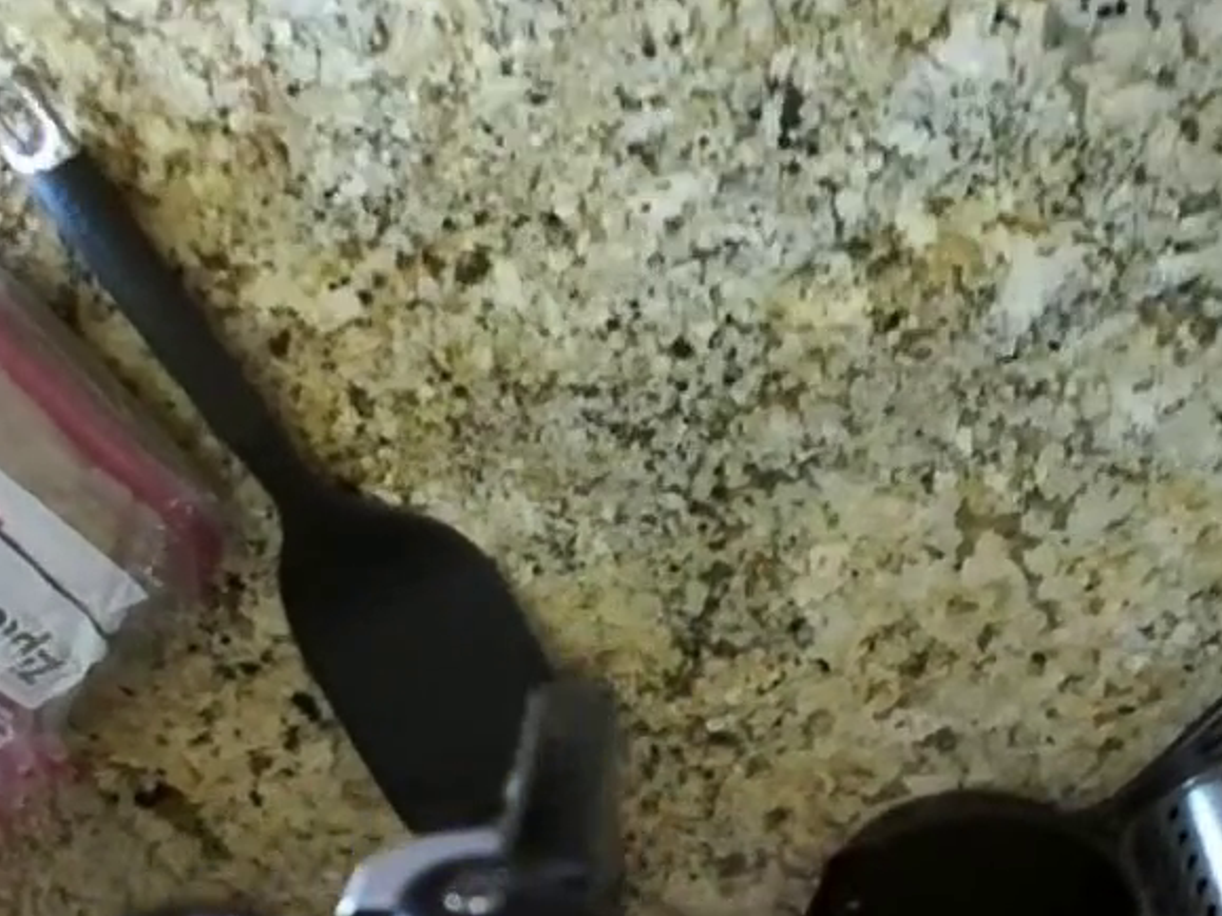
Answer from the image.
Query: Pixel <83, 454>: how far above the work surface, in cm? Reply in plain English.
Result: It's 4 centimetres up.
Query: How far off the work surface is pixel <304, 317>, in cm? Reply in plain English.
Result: It's 0 centimetres up.
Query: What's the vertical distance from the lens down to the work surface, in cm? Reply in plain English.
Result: The camera is at 54 centimetres.
